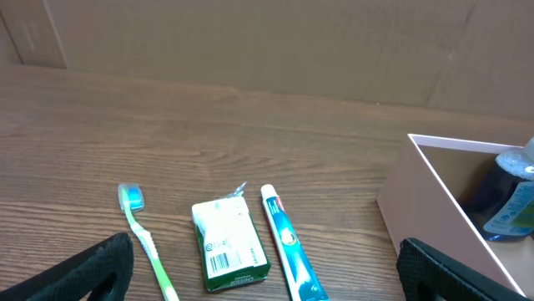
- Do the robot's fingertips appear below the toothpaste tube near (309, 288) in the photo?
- No
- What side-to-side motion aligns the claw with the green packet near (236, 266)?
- Left by 2.6 centimeters
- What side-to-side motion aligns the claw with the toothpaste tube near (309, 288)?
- Right by 3.7 centimeters
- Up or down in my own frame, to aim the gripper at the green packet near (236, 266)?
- Down
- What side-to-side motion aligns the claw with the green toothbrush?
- Left by 15.3 centimeters
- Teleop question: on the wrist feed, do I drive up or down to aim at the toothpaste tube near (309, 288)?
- Down
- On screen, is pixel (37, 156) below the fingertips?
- No
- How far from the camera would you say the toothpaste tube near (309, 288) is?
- Approximately 23.6 centimeters
